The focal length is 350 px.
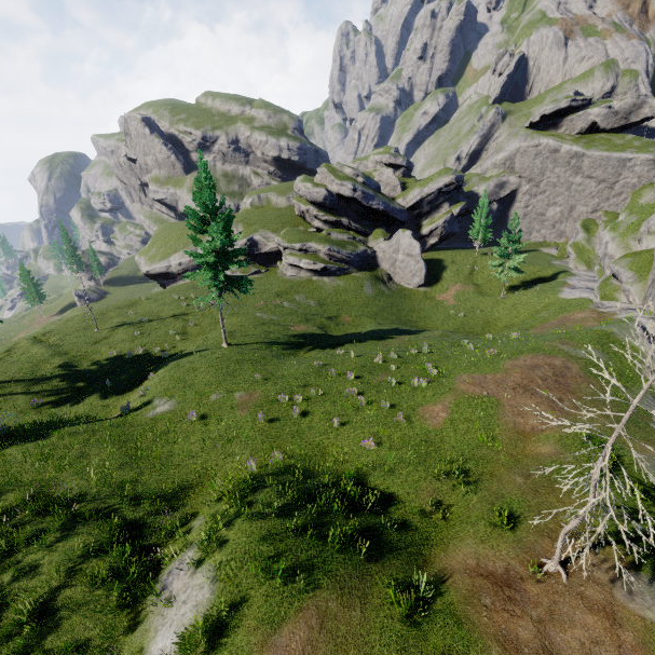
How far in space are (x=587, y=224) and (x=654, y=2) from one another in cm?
6380

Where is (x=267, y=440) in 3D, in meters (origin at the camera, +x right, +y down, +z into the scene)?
(-3.19, 5.93, 18.20)

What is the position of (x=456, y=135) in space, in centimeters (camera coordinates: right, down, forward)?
(2828, -4211, 7531)

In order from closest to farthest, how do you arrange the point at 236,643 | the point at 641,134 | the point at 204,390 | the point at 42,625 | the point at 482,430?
the point at 236,643 → the point at 42,625 → the point at 482,430 → the point at 204,390 → the point at 641,134

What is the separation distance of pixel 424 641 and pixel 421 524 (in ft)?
15.2

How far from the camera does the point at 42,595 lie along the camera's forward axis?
37.4 ft

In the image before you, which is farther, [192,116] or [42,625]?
[192,116]

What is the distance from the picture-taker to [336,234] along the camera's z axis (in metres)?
54.2

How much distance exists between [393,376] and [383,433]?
7.03 meters

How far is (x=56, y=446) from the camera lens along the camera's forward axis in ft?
58.6

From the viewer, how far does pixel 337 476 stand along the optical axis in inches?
613

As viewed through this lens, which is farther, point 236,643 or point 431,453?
point 431,453

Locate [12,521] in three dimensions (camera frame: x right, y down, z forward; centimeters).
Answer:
(-1273, 782, 1390)

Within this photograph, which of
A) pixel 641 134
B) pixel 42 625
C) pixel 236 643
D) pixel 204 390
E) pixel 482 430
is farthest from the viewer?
pixel 641 134

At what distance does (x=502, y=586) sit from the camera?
32.6 feet

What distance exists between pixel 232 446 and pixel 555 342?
22.4 m

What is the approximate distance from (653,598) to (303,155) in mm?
75934

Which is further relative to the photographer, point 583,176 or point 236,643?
point 583,176

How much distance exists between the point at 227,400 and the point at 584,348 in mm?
23847

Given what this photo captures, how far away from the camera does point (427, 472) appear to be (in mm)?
15421

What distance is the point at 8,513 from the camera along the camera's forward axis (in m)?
14.1

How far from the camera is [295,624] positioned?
29.5 ft

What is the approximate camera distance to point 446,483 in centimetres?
1479
